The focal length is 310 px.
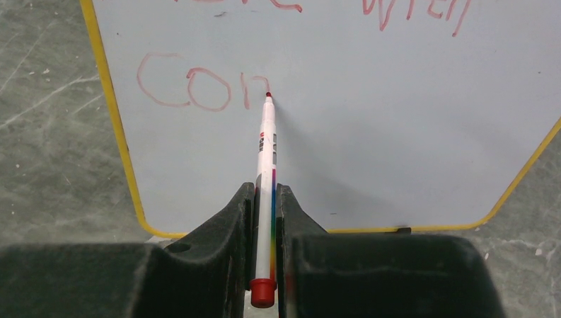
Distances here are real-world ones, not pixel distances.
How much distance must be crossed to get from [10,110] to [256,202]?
318 millimetres

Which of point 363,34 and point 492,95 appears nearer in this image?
point 363,34

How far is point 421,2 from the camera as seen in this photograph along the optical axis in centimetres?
18.1

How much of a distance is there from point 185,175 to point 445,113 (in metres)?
0.207

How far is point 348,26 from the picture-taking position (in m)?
0.186

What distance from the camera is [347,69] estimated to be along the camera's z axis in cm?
20.3

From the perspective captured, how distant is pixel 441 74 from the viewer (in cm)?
21.2

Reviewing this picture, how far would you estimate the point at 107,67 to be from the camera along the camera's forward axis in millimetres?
186

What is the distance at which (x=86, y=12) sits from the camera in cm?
16.5

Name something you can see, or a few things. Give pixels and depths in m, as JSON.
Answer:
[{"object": "whiteboard", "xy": [399, 127], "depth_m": 0.237}, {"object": "white marker", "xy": [265, 171], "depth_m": 0.148}]

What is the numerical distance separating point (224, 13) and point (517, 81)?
21.4 centimetres

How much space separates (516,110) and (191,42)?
248 millimetres

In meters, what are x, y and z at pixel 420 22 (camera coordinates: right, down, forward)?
(0.087, -0.085, 0.188)

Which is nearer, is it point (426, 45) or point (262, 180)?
point (262, 180)

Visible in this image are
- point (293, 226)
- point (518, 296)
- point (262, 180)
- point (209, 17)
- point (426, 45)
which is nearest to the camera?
point (293, 226)

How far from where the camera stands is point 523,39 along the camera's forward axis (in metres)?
0.202

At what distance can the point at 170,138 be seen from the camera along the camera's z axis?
0.727 ft

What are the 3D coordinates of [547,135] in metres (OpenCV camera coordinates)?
(0.227, -0.020, 0.257)
